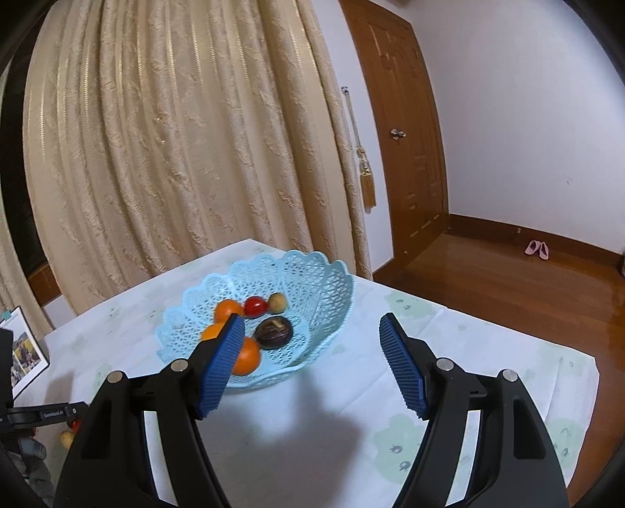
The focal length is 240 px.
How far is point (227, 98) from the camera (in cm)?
62.5
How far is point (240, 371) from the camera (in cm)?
19.7
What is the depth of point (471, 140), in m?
1.587
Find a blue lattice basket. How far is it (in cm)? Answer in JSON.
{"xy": [317, 288], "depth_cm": 28.3}
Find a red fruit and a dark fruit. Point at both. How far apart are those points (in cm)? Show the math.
Red fruit: pixel (254, 306), depth ≈ 28.3 cm
Dark fruit: pixel (274, 332), depth ≈ 22.6 cm
Offset in the image plane ≈ 3.5 cm
Depth offset = 28.3 − 22.6 = 5.7 cm
Distance = √(offset in the image plane² + depth offset²) = √(3.5² + 5.7²) = 6.7 cm
